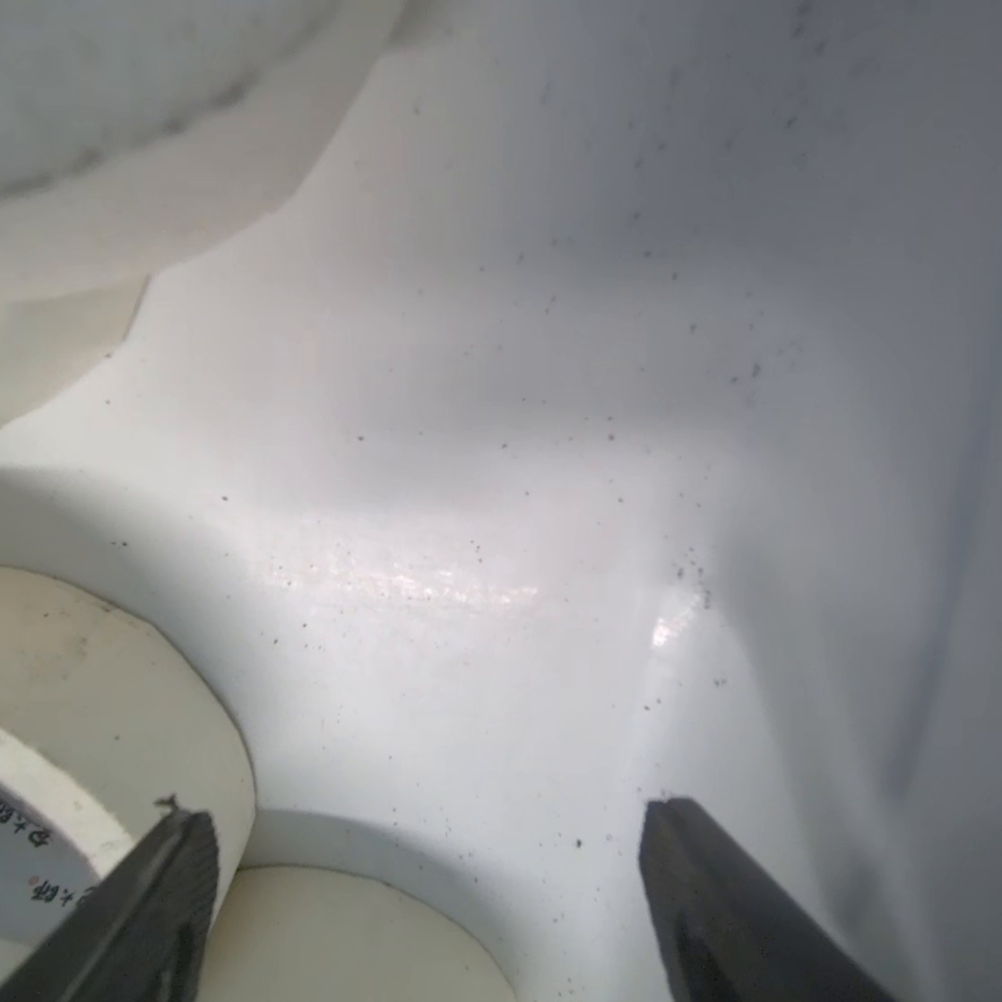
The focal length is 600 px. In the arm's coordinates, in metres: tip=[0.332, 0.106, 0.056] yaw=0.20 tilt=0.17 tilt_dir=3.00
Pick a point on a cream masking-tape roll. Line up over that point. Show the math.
Cream masking-tape roll: pixel (348, 983)
Spot straight below the gripper: (447, 680)
Error right in the image ≈ -0.020 m
Error up in the image ≈ -0.068 m
Image right, in the arm's axes = (cos(yaw), sin(yaw)) = (cos(0.20), sin(0.20)) = (0.980, 0.199)
Image up, in the arm's axes = (-sin(yaw), cos(yaw)) = (-0.199, 0.980)
Move = error right · image right + error up · image up = -0.020 · (0.980, 0.199) + (-0.068) · (-0.199, 0.980) = (-0.006, -0.071) m
New position = tip + move = (0.332, 0.106) + (-0.006, -0.071) = (0.326, 0.035) m
Distance to move = √((-0.006)² + (-0.071)²) = 0.071 m
Lined up to begin with (within 0.02 m)? 0.071 ≥ 0.02, so no
